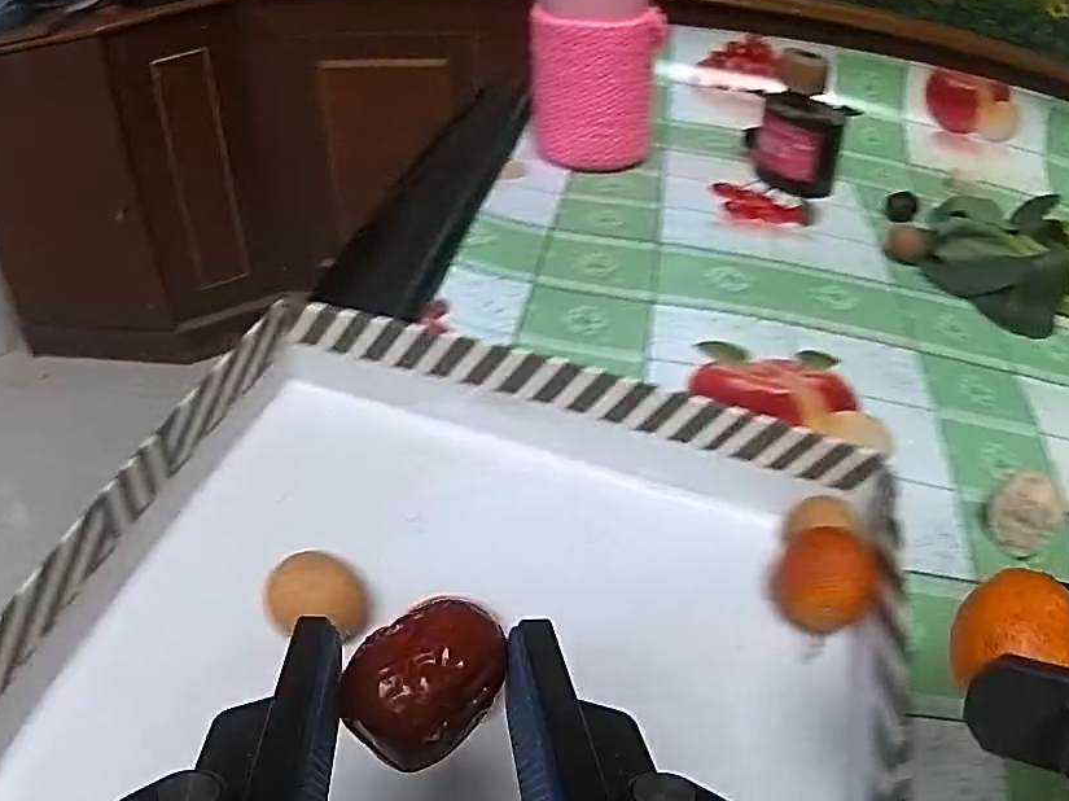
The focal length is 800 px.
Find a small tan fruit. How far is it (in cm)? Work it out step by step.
Pixel: (314, 591)
Endpoints: (263, 590), (372, 598)
Apparent size = √((372 - 263)² + (598 - 590)²) = 109 px
Real size ≈ 3.0 cm
Depth = focal length · real size / apparent size = 800 · 3.0 / 109 = 22.0 cm
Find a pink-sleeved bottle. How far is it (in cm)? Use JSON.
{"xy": [592, 51], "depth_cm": 41.5}
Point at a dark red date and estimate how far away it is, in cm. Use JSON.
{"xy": [424, 699], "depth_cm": 11.1}
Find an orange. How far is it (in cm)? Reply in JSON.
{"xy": [826, 578], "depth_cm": 21.0}
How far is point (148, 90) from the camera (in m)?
1.239
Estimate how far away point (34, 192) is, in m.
1.372
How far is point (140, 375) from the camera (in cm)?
159.3
